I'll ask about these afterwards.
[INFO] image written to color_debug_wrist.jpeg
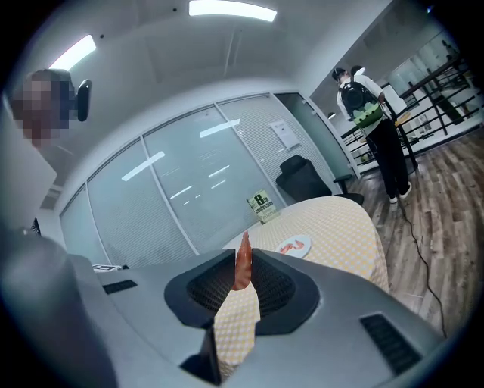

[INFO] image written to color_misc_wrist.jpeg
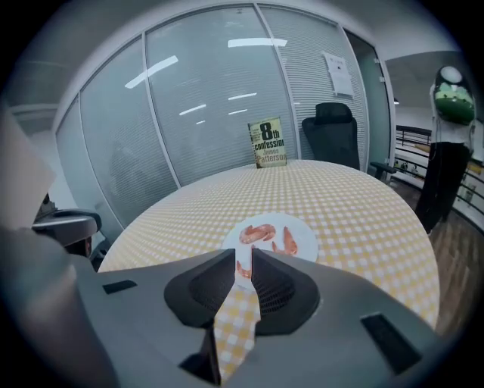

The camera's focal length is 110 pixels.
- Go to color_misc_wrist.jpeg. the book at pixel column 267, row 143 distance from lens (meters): 0.56
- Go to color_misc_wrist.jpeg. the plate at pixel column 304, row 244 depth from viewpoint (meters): 0.15
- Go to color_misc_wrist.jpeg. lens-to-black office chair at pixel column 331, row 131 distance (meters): 0.73
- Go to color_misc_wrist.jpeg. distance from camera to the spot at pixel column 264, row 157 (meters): 0.61
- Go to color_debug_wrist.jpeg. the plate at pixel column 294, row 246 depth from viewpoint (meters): 0.39
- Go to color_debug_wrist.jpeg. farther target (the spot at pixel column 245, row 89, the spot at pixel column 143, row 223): spot at pixel column 245, row 89
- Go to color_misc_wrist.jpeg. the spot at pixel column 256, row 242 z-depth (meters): 0.18
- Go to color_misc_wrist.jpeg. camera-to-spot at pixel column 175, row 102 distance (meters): 0.67
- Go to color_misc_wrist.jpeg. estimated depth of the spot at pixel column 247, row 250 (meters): 0.17
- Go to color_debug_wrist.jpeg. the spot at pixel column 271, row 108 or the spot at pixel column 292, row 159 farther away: spot at pixel column 271, row 108
